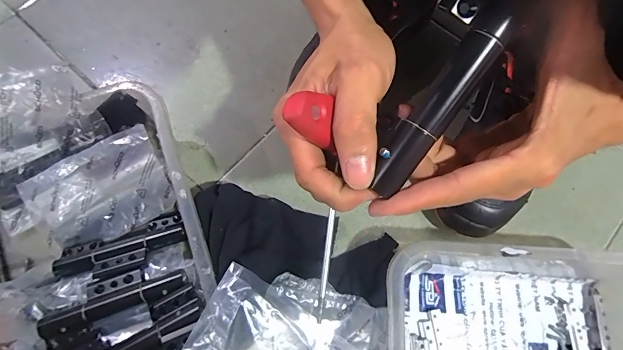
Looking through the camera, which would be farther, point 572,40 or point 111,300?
point 111,300

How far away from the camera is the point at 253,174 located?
44.2 centimetres

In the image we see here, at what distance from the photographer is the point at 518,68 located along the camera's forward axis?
363mm

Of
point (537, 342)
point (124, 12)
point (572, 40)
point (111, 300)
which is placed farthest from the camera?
point (124, 12)

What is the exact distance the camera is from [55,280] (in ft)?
1.19

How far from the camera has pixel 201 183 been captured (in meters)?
0.43

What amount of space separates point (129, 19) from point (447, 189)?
20.06 inches

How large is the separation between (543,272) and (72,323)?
0.49 metres

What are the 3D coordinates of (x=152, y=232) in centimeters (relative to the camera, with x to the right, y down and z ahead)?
(-17.1, 6.2, 38.3)

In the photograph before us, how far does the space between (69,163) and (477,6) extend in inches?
15.87

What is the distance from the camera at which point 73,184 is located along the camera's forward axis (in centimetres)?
38.4

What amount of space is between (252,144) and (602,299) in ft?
1.42

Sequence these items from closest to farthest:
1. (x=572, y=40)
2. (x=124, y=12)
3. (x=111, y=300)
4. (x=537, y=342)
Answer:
(x=572, y=40) → (x=111, y=300) → (x=537, y=342) → (x=124, y=12)

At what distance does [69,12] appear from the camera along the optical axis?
49.8cm

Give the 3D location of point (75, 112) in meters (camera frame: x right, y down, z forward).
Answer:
(-0.251, -0.066, 0.377)

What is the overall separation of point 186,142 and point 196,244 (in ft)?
0.52

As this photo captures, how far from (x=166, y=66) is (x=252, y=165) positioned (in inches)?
7.46

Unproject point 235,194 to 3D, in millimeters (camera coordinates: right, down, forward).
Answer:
(-80, 20, 373)

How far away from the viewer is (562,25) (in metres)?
0.18

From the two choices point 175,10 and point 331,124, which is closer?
point 331,124

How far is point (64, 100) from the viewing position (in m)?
0.37

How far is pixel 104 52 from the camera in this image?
18.93 inches
